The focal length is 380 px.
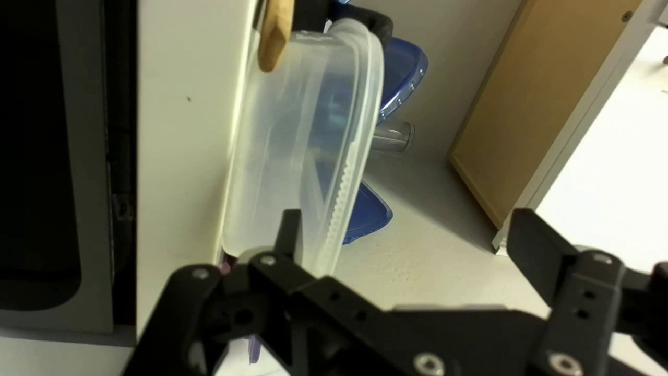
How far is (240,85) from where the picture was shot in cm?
15.2

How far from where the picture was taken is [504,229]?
2.102ft

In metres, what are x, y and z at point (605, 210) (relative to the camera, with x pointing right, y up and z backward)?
(0.429, -0.035, -0.612)

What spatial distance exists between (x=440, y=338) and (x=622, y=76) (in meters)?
0.562

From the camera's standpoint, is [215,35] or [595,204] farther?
[595,204]

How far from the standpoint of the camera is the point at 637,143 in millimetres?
549

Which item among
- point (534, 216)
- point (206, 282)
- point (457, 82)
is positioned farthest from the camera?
point (457, 82)

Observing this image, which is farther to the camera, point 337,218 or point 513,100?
point 513,100

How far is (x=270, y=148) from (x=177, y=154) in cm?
3.9

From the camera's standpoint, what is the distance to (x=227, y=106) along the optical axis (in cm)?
15.4

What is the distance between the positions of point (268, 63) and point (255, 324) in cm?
9.9

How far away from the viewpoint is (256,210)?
0.174 m

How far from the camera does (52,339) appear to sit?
0.293m

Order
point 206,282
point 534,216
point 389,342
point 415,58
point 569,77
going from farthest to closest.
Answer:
point 569,77, point 415,58, point 534,216, point 206,282, point 389,342

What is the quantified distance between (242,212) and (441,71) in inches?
27.41

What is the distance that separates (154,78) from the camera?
146mm

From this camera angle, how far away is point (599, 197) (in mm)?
596

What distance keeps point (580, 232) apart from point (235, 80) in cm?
66.6

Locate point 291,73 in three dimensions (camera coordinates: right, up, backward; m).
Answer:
(-0.019, 0.048, -0.159)

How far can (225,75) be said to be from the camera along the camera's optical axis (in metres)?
0.147

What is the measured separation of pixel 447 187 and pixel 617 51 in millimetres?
369

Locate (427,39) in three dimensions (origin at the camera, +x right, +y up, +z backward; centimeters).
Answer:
(17.5, 28.8, -73.9)

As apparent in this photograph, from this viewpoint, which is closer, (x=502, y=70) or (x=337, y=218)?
(x=337, y=218)
